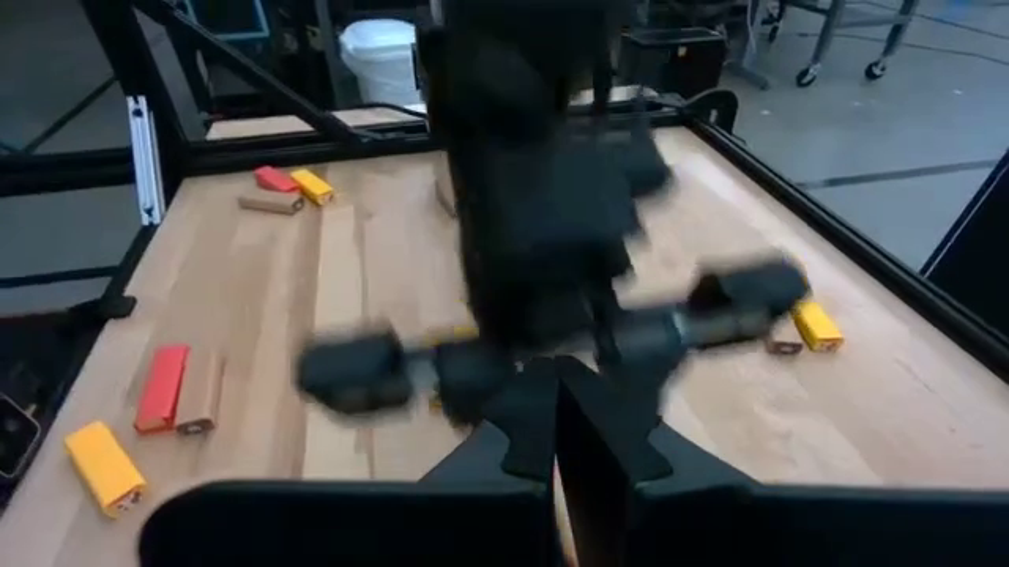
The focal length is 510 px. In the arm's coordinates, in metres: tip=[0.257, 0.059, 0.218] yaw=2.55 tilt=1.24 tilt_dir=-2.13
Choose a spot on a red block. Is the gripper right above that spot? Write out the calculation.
Red block: at (160, 400)
Where the gripper would land: below the picture
Gap right in the picture: about -0.281 m
Gap up in the picture: about 0.158 m
Picture right, in the arm's axes = (cos(yaw), sin(yaw)) = (cos(2.55), sin(2.55)) = (-0.830, 0.558)
Picture up, in the arm's axes = (-sin(yaw), cos(yaw)) = (-0.558, -0.830)
Move = gap right * picture right + gap up * picture up = -0.281 * (-0.830, 0.558) + 0.158 * (-0.558, -0.830) = (0.145, -0.288) m
Target = tip + move = (0.257, 0.059) + (0.145, -0.288) = (0.402, -0.229) m
Length of the move = sqrt(0.145^2 + (-0.288)^2) = 0.322 m
Lined up (within 0.02 m)? 0.322 >= 0.02, so no
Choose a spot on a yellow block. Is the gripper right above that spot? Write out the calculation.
Yellow block: at (103, 463)
Where the gripper would land: below the picture
Gap right in the picture: about -0.290 m
Gap up in the picture: about 0.106 m
Picture right, in the arm's axes = (cos(yaw), sin(yaw)) = (cos(2.55), sin(2.55)) = (-0.830, 0.558)
Picture up, in the arm's axes = (-sin(yaw), cos(yaw)) = (-0.558, -0.830)
Move = gap right * picture right + gap up * picture up = -0.290 * (-0.830, 0.558) + 0.106 * (-0.558, -0.830) = (0.182, -0.250) m
Target = tip + move = (0.257, 0.059) + (0.182, -0.250) = (0.439, -0.191) m
Length of the move = sqrt(0.182^2 + (-0.250)^2) = 0.309 m
Lined up (within 0.02 m)? 0.309 >= 0.02, so no
